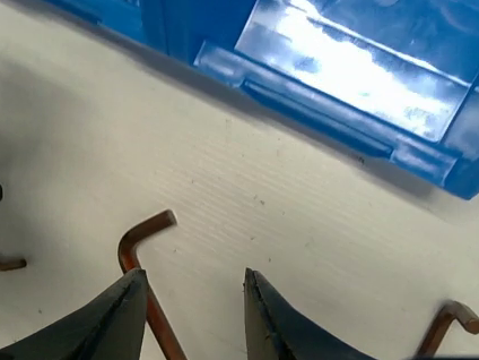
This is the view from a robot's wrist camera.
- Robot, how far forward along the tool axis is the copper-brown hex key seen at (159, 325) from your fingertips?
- ~2.1 in
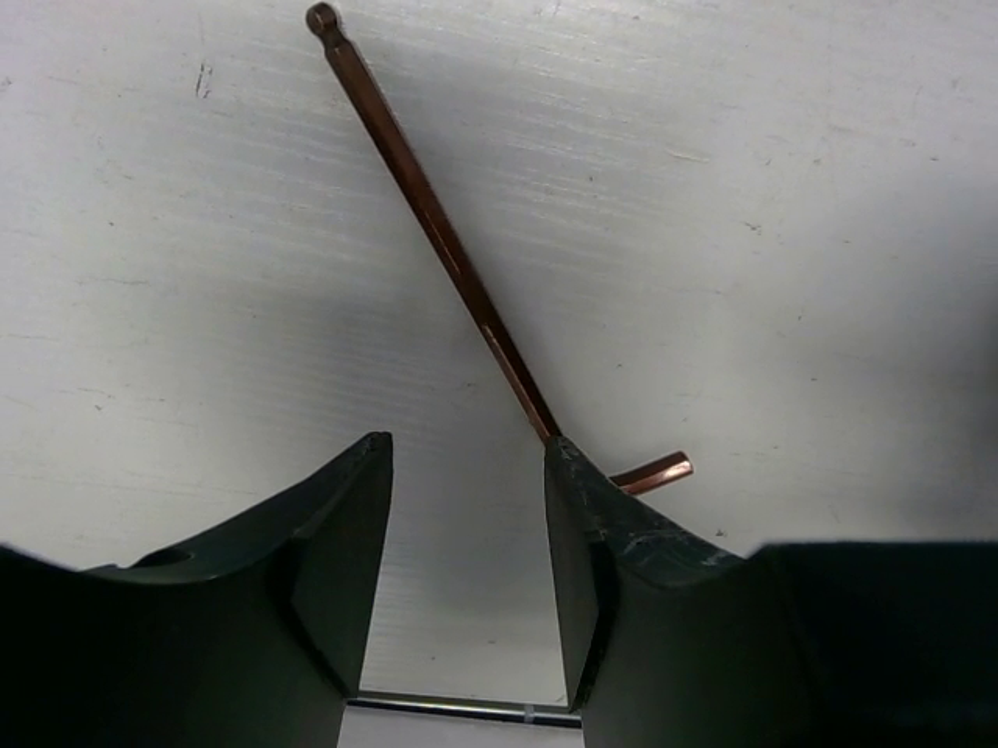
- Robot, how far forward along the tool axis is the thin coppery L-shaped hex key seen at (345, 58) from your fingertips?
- ~1.7 in
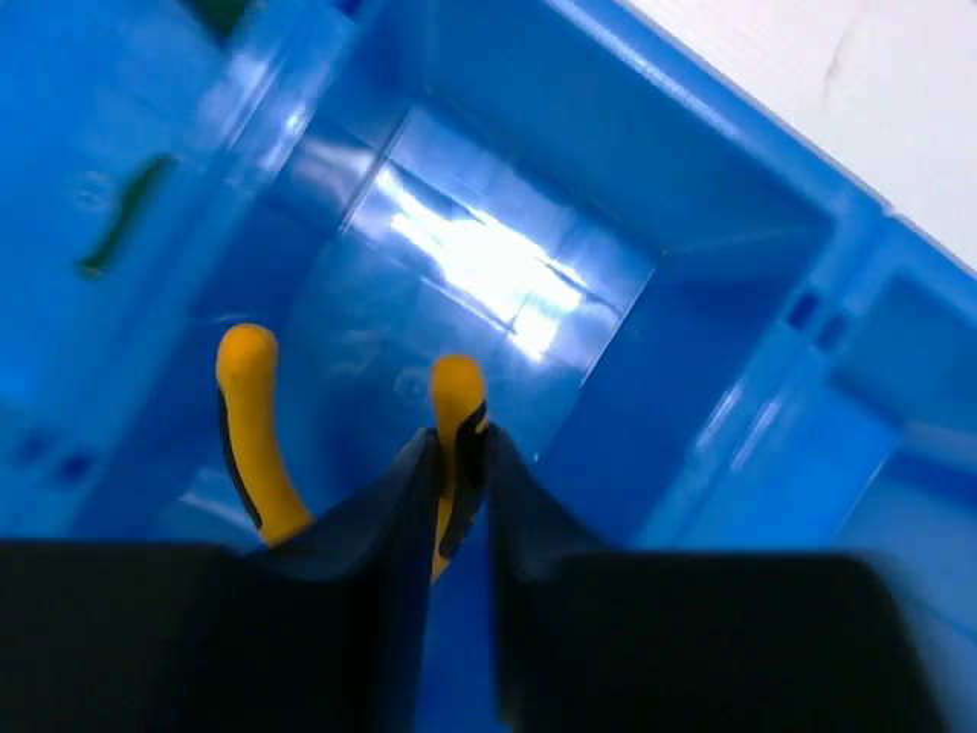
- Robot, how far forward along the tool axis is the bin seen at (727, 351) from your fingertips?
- ~1.5 in
